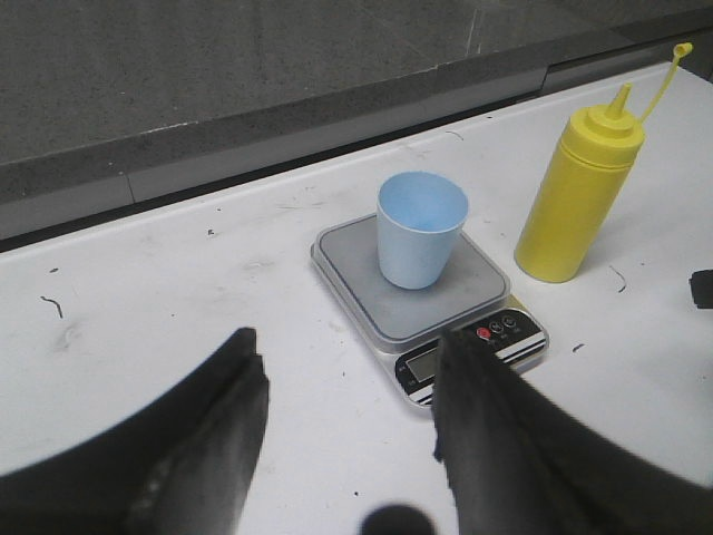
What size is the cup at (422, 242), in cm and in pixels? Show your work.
Physical size: about 9.9 cm
Edge pixels: (422, 172), (422, 288)
Apparent size = 288 - 172 = 116 px
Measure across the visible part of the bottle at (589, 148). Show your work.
Physical size: about 6.0 cm
Edge pixels: (562, 135), (630, 169)
Apparent size = sqrt((630 - 562)^2 + (169 - 135)^2) = 76 px
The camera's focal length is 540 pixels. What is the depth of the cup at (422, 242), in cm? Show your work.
Distance = focal length * physical size / apparent size = 540 * 9.9 / 116 = 46.1 cm
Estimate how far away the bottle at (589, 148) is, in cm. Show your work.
Distance = focal length * physical size / apparent size = 540 * 6.0 / 76 = 42.6 cm
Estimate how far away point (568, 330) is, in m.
0.498
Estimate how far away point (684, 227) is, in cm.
60.4
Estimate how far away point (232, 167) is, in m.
0.610
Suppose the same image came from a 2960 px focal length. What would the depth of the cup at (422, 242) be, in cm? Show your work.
Distance = focal length * physical size / apparent size = 2960 * 9.9 / 116 = 252.6 cm
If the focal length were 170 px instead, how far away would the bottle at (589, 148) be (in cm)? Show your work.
Distance = focal length * physical size / apparent size = 170 * 6.0 / 76 = 13.4 cm
